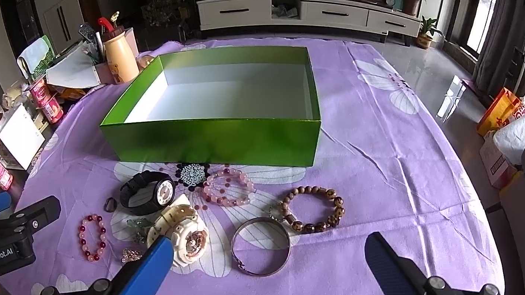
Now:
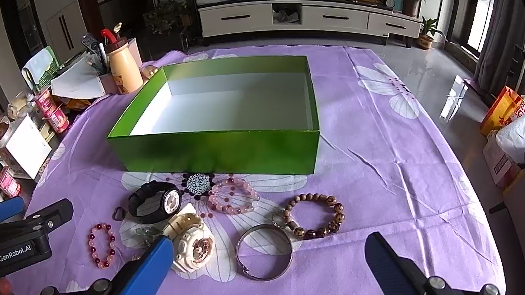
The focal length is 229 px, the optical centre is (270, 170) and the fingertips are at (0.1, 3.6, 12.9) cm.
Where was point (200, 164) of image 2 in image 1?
[195, 154]
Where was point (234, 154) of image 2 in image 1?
[231, 144]
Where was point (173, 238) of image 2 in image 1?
[166, 231]
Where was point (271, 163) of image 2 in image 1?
[269, 154]
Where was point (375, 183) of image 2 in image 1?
[375, 177]
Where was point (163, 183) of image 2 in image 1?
[156, 173]
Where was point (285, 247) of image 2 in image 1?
[283, 241]
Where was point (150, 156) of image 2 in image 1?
[144, 146]
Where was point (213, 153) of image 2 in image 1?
[209, 143]
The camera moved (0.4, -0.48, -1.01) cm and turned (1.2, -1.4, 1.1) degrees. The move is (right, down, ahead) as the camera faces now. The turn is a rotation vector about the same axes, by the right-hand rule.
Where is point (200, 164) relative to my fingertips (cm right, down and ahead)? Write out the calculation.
Same point in image 1: (195, 154)
Lens distortion: small
Corrected for the turn = (195, 154) rotated by (-1.2, 1.4, -1.1) degrees = (201, 160)
Disparity in y = 160 − 164 = -4 px, too small to triangulate
Depth ≈ 28.7 cm
Right of the camera ≈ -9.0 cm
Down from the camera ≈ -0.7 cm
From the fingertips = (right, down, depth) − fingertips = (-9.0, -0.7, 28.7) − (0.1, 3.6, 12.9) = (-9.1, -4.3, 15.8) cm
Would closing now pinch that exact spot? no
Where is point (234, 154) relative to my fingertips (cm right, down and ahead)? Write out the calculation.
Same point in image 1: (231, 144)
Lens distortion: small
Corrected for the turn = (231, 144) rotated by (-1.2, 1.4, -1.1) degrees = (236, 150)
Disparity in y = 150 − 154 = -4 px, too small to triangulate
Depth ≈ 26.7 cm
Right of the camera = (x − centre x) × depth / focal length = (234 − 270) × 26.7 / 229 = -4.2 cm
Down from the camera = (y − centre y) × depth / focal length = (154 − 170) × 26.7 / 229 = -1.9 cm
From the fingertips = (right, down, depth) − fingertips = (-4.2, -1.9, 26.7) − (0.1, 3.6, 12.9) = (-4.3, -5.5, 13.8) cm
Would closing now pinch that exact spot? no
